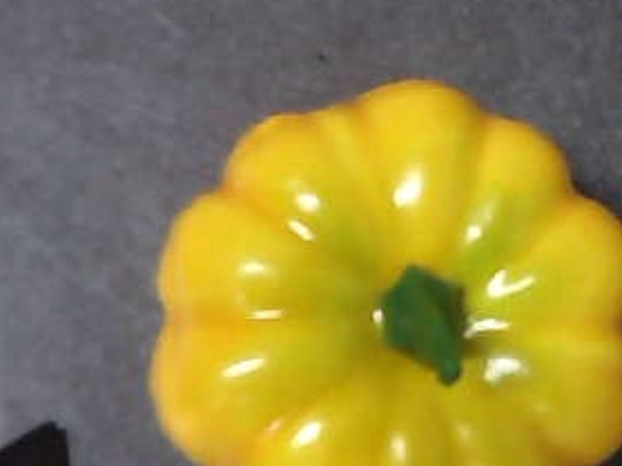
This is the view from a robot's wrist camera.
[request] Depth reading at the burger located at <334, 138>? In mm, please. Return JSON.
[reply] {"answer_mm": null}
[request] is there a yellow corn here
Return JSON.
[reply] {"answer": false}
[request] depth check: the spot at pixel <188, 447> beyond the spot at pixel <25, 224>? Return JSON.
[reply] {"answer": false}
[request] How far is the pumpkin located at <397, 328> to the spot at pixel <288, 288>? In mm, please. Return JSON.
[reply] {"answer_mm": 17}
